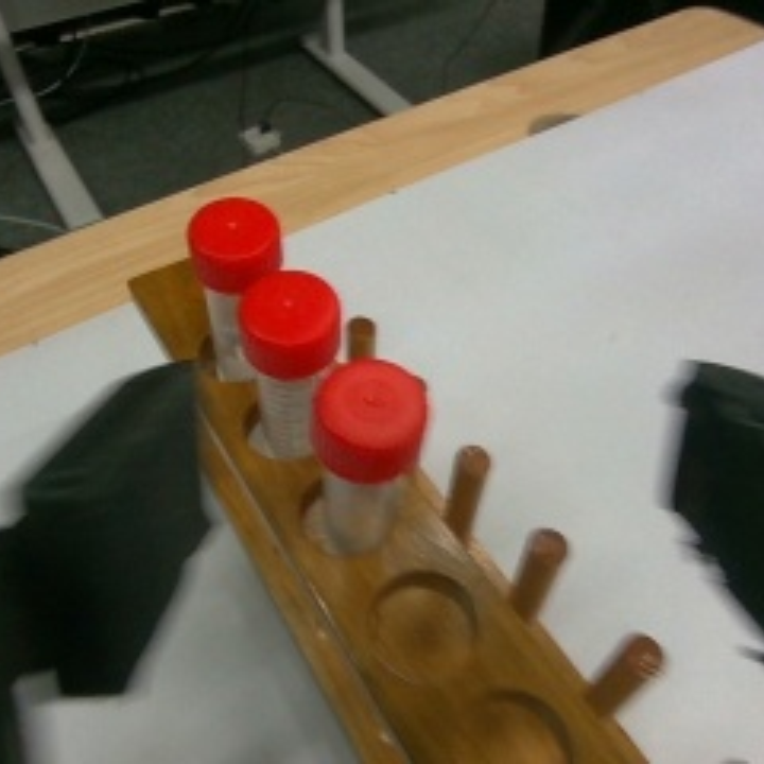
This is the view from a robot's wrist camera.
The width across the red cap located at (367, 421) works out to 1.9cm.
